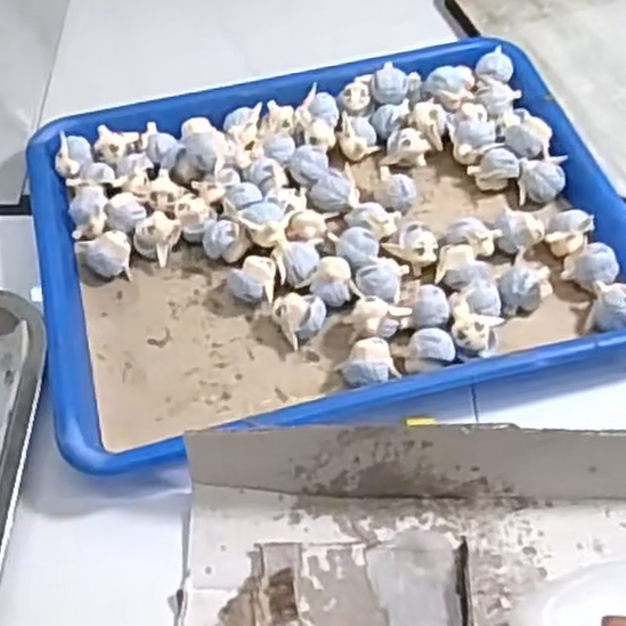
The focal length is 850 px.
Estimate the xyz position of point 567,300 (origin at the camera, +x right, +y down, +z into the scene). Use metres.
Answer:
(0.144, -0.008, 0.497)

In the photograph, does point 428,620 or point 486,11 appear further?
point 486,11

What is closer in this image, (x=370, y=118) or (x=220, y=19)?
(x=370, y=118)

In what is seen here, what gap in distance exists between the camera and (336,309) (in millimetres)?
478

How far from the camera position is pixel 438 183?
1.758 ft

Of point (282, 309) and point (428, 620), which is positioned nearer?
point (428, 620)

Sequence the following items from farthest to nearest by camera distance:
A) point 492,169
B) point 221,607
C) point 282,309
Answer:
point 492,169
point 282,309
point 221,607

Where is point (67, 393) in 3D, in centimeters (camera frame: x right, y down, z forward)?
(-12.4, 4.0, 42.5)

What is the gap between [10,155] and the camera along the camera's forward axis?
54.6 centimetres

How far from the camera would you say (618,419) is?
46.2cm

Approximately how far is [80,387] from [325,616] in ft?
0.54

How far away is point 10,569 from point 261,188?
0.25 meters

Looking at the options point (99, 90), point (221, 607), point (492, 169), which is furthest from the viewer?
point (99, 90)

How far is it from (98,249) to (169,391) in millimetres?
92

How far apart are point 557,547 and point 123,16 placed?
469 millimetres

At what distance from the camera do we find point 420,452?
40.1 cm

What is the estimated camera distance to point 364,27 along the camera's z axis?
614 millimetres

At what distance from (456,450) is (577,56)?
1.067 ft

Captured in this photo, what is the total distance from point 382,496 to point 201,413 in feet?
0.33

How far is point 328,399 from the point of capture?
1.412 ft

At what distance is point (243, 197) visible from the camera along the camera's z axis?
0.49 metres

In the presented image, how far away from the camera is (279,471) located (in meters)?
0.41

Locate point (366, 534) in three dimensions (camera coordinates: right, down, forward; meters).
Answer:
(0.025, 0.104, 0.414)
